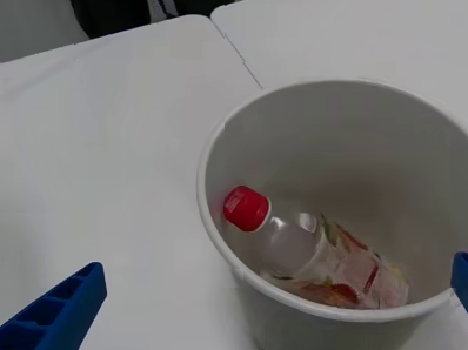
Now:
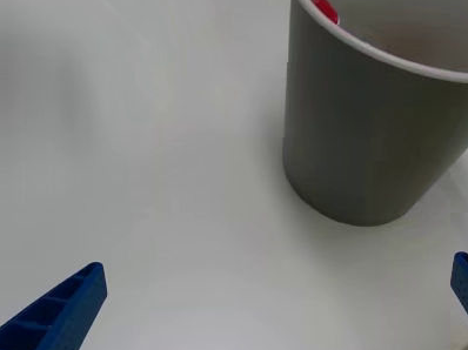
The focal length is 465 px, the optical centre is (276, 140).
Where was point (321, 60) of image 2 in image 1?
[245, 286]
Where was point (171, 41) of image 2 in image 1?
[129, 194]
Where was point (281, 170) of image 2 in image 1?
[250, 332]
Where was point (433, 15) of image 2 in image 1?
[377, 163]
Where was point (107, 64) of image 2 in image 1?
[66, 232]
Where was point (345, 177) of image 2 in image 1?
out of view
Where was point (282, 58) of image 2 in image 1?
hidden
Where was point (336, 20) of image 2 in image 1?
[268, 209]
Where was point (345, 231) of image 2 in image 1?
out of view
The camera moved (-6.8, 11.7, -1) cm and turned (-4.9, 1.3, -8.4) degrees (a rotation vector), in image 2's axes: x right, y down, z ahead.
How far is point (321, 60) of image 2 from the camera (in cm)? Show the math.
Same point in image 1: (245, 286)
Lens distortion: small
Corrected for the turn = (245, 286) rotated by (4.9, -1.3, 8.4) degrees = (217, 237)
Shift in y = 237 - 60 = 177 px
Pixels from centre = 237 - 140 = 97 px
Depth = (focal length * move down - pixels from centre * move ahead) / shift = (465 * 11.7 - 97 * (-1)) / 177 = (5440.5 - (-97)) / 177 = 5537.5 / 177 = 31.3 cm
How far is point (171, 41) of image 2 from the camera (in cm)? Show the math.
Same point in image 1: (129, 194)
Lens distortion: small
Corrected for the turn = (129, 194) rotated by (4.9, -1.3, 8.4) degrees = (115, 132)
Shift in y = 132 - 41 = 91 px
Pixels from centre = 132 - 140 = -8 px
Depth = (focal length * move down - pixels from centre * move ahead) / shift = (465 * 11.7 - (-8) * (-1)) / 91 = (5440.5 - 8) / 91 = 5432.5 / 91 = 59.7 cm
